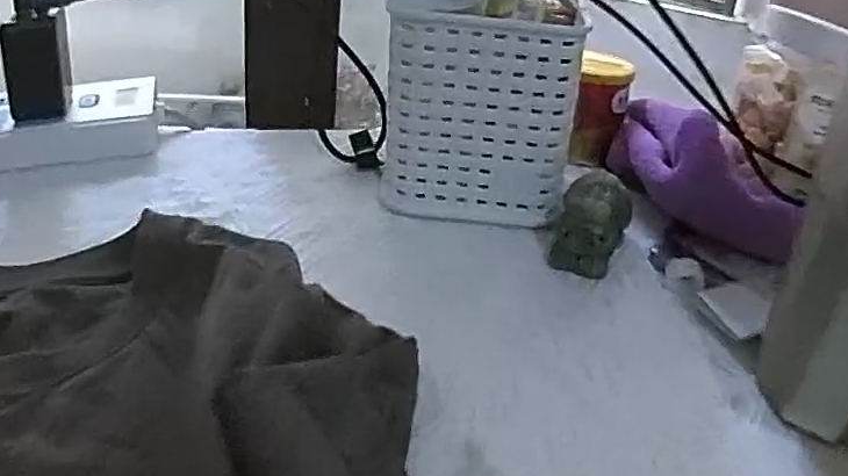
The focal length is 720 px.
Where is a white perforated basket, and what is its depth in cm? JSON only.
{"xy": [482, 96], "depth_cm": 34.0}
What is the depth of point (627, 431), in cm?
27.3
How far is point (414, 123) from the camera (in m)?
0.355
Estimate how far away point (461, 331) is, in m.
0.317
